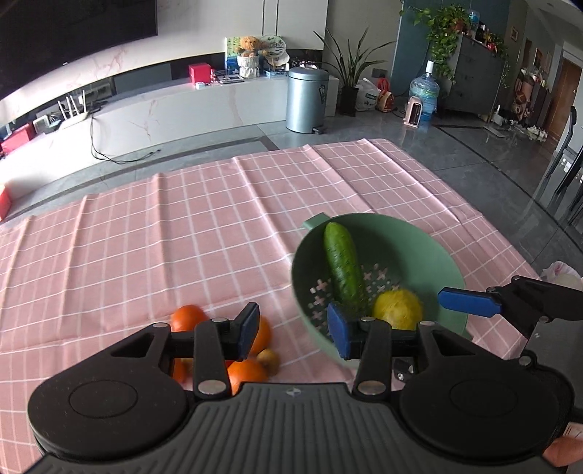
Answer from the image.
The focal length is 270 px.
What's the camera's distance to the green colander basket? 13.5 inches.
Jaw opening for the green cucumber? 1.3 inches.
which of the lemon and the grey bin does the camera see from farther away The grey bin.
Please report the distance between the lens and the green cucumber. 11.5 inches.
